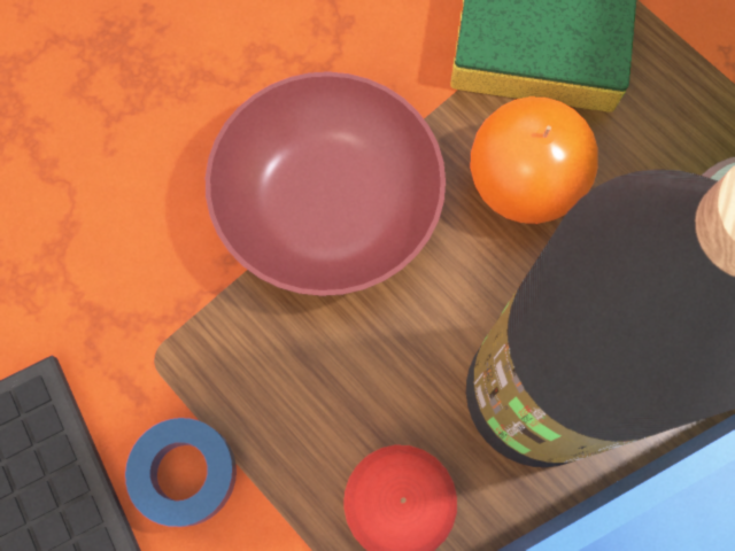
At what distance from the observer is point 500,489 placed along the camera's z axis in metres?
0.51

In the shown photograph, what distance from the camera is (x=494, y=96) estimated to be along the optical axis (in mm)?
578

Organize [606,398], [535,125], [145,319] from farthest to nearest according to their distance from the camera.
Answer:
[145,319] → [535,125] → [606,398]

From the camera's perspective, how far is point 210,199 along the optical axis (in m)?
0.52

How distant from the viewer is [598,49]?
55.0 cm

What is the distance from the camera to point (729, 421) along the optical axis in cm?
49.5

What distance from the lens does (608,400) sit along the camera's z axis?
0.972 ft

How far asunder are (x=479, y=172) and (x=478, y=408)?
13.6 cm

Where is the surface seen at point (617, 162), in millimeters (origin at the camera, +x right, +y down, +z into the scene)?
(160, -72, 566)

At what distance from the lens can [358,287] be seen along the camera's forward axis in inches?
19.76

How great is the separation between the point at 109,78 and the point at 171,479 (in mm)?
263

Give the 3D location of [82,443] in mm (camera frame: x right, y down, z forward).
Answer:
(-162, 95, 501)

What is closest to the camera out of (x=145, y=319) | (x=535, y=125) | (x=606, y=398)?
(x=606, y=398)

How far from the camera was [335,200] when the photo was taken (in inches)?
21.77

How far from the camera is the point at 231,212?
1.742 feet

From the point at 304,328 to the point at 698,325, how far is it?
0.31 metres

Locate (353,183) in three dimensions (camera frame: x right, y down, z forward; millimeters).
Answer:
(-9, -58, 556)

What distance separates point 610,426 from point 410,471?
0.504ft

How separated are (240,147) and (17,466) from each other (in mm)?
225

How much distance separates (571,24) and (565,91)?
41mm

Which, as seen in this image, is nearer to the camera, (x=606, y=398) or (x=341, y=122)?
(x=606, y=398)

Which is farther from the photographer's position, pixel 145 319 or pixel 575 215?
pixel 145 319

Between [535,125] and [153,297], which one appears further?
[153,297]
